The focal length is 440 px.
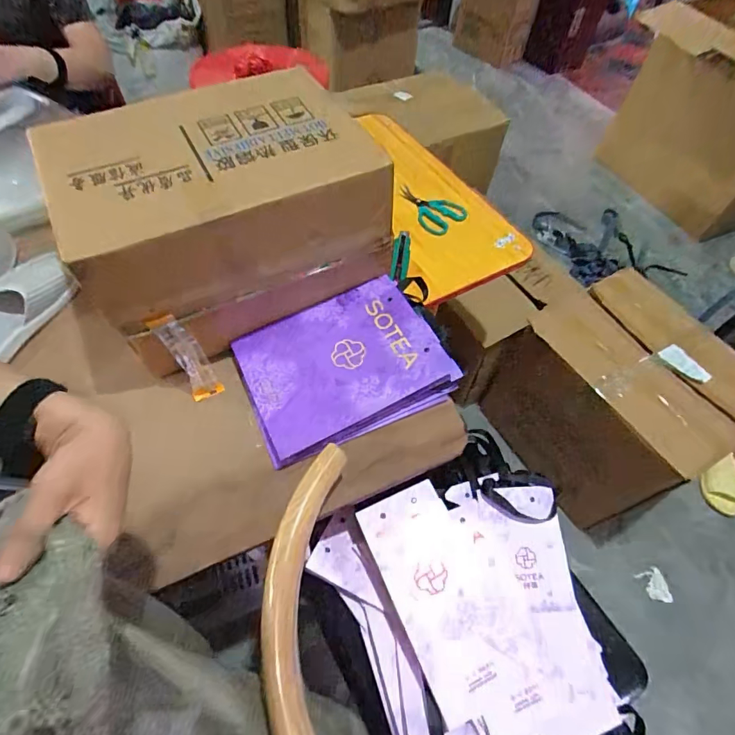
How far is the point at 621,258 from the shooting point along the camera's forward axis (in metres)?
1.62

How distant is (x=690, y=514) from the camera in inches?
46.02

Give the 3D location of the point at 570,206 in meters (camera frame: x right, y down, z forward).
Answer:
(0.823, -0.651, 1.764)

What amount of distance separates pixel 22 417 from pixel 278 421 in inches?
12.24

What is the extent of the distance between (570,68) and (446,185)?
1.91 m

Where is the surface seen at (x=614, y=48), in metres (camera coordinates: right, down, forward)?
(1.238, -1.602, 2.184)

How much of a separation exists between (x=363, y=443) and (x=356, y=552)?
173 millimetres

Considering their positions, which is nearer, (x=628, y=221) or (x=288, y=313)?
(x=288, y=313)

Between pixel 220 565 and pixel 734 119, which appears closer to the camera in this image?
pixel 220 565

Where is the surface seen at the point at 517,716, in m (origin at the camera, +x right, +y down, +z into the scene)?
(0.178, 0.415, 0.518)

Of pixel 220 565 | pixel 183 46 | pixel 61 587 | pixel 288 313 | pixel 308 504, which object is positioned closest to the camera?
pixel 61 587

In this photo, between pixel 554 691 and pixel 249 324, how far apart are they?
2.058 ft

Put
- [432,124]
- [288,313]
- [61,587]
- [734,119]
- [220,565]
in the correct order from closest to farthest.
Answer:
[61,587] < [220,565] < [288,313] < [432,124] < [734,119]

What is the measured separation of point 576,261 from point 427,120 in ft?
2.55

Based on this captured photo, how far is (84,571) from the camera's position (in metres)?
0.24

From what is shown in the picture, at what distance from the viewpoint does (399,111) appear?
1293 millimetres

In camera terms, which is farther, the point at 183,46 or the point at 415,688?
the point at 183,46

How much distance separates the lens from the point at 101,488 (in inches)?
11.44

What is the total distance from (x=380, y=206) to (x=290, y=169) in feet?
0.40

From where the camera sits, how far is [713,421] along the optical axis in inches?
33.86

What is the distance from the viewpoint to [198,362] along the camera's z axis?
0.61m

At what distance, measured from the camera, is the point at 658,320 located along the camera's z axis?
995mm

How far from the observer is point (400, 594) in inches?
22.25
